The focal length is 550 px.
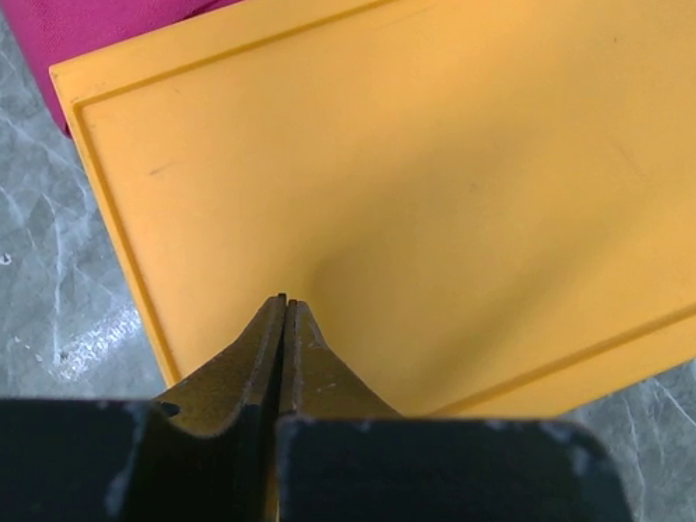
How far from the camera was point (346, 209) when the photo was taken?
179 millimetres

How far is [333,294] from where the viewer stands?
0.586 ft

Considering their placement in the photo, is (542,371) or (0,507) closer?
(0,507)

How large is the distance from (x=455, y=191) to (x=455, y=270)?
2.6cm

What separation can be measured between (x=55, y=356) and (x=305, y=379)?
269mm

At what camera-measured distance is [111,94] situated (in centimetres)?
16.6

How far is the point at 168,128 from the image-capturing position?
0.559 feet

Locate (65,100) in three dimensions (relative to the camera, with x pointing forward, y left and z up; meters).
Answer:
(0.162, 0.087, 0.050)

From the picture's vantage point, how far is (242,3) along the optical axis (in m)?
0.170

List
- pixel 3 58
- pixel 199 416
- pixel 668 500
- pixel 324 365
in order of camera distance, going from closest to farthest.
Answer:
pixel 199 416, pixel 324 365, pixel 3 58, pixel 668 500

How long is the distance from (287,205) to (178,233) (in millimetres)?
36

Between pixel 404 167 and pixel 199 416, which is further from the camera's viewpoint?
pixel 404 167

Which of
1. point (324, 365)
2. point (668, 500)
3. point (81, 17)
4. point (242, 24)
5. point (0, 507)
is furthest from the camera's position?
point (668, 500)

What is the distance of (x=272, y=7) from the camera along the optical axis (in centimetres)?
17.1

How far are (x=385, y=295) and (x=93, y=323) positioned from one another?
203mm

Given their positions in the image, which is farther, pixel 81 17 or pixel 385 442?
pixel 81 17

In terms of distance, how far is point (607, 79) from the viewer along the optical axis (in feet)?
0.620

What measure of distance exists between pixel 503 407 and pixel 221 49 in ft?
0.485

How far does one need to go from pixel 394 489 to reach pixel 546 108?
18.0 centimetres

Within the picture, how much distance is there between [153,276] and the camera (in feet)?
0.562

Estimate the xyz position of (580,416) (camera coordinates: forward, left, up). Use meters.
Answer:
(0.346, -0.142, -0.095)

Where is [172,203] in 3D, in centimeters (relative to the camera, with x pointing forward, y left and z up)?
(17.1, 5.6, 1.8)

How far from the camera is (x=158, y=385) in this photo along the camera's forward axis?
0.311 m
